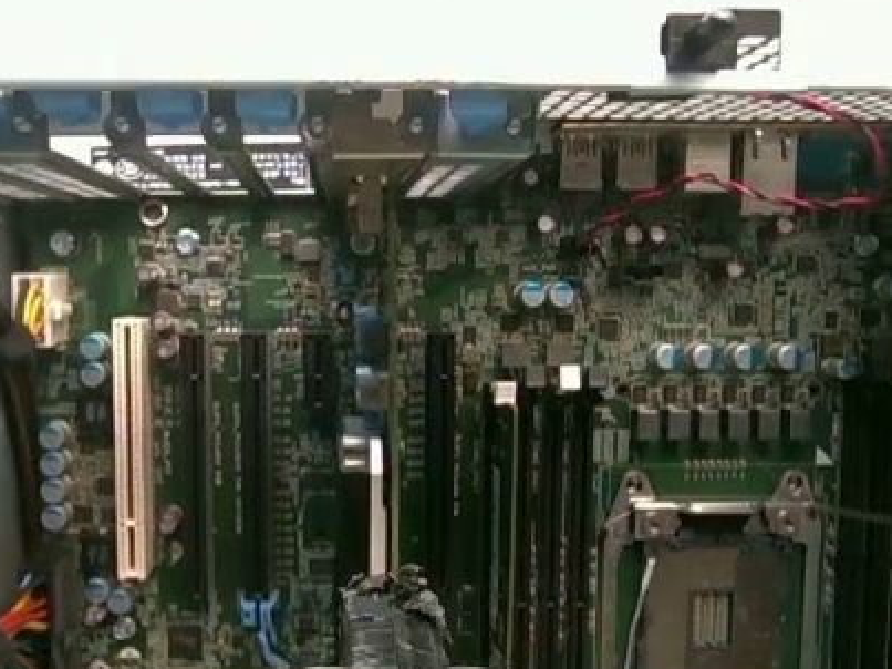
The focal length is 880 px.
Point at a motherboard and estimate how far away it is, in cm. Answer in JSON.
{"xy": [556, 393], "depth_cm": 28.8}
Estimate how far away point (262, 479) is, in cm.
29.3
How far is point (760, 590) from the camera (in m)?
0.300
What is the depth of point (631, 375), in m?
0.295
